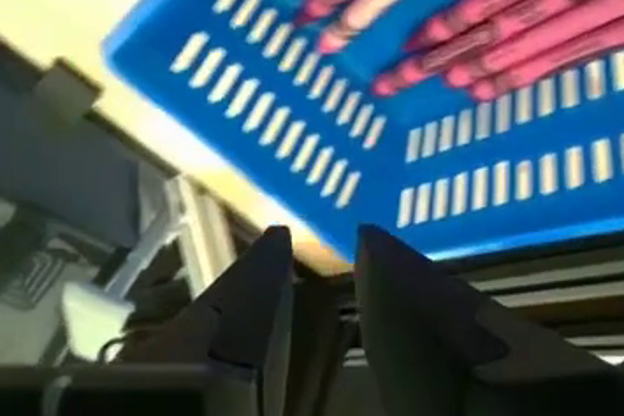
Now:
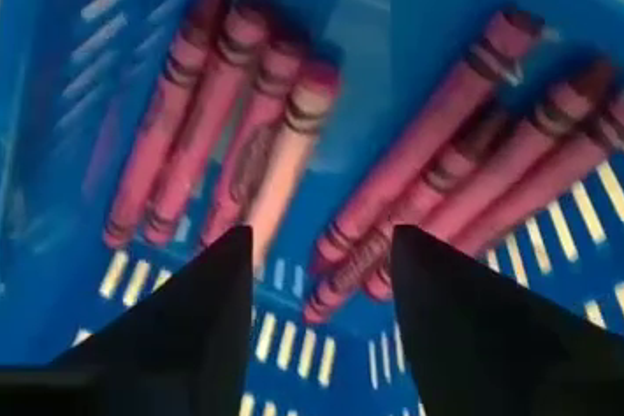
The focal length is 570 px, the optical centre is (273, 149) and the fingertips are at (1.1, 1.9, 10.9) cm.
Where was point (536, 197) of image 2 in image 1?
out of view
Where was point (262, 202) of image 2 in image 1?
out of view
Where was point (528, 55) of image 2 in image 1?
out of view
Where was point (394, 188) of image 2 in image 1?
out of view
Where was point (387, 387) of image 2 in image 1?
[425, 162]
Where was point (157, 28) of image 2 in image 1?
out of view
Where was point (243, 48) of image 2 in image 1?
out of view
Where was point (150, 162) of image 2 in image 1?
out of view
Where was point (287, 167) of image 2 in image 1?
out of view
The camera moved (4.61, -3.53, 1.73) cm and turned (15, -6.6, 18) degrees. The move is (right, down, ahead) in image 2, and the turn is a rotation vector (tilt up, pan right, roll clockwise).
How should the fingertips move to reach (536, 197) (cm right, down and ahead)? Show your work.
Same point in image 1: out of view, so can't triangulate
Estimated depth ≈ 12.2 cm
Right of the camera = (x − centre x) × depth ÷ focal length = (536 − 273) × 12.2 ÷ 570 = 5.6 cm
Down from the camera = (y − centre y) × depth ÷ focal length = (197 − 149) × 12.2 ÷ 570 = 1.0 cm
Offset = (right, down, depth) − fingertips = (5.6, 1.0, 12.2) − (1.1, 1.9, 10.9) = (4.5, -0.9, 1.3) cm
Between the fingers? maybe
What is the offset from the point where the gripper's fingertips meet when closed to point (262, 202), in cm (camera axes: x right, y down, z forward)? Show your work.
Same point in image 1: out of view, so can't triangulate
Estimated depth ≈ 13.9 cm
Right of the camera = (x − centre x) × depth ÷ focal length = (262 − 273) × 13.9 ÷ 570 = -0.3 cm
Down from the camera = (y − centre y) × depth ÷ focal length = (202 − 149) × 13.9 ÷ 570 = 1.3 cm
Offset = (right, down, depth) − fingertips = (-0.3, 1.3, 13.9) − (1.1, 1.9, 10.9) = (-1.4, -0.6, 3.0) cm
Between the fingers? no
